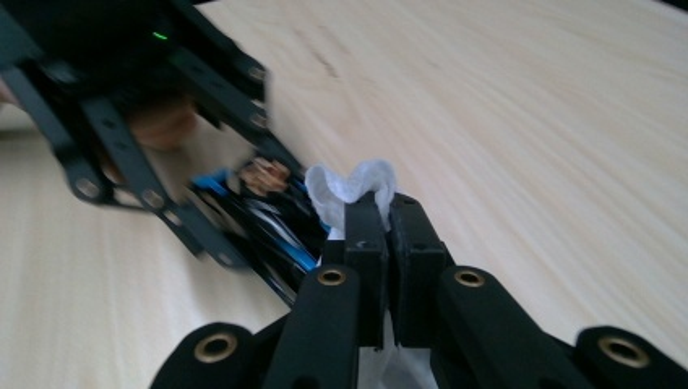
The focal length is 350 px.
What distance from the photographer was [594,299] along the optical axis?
169 millimetres

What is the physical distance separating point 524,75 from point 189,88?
0.254 m

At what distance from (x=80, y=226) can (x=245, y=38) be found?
0.225 metres

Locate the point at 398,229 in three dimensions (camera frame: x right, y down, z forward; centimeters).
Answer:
(1.3, 0.8, 8.5)

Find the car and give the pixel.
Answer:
(262, 205)

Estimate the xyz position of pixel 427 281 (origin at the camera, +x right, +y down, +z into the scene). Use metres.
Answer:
(0.018, 0.018, 0.074)

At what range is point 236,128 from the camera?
0.161 metres

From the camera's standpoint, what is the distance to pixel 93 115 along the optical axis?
0.137m

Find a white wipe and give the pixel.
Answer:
[352,182]

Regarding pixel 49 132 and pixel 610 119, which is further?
pixel 610 119

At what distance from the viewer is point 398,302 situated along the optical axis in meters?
0.078

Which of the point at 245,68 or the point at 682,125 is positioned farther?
the point at 682,125

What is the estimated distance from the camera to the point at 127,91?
151 mm

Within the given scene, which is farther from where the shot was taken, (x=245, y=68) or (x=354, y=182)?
(x=245, y=68)

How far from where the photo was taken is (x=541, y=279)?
0.176 meters

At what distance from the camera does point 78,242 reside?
20.2cm

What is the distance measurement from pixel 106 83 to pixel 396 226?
13.4cm

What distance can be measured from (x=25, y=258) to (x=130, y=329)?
0.085 meters

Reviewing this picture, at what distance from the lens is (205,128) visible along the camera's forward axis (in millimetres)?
259
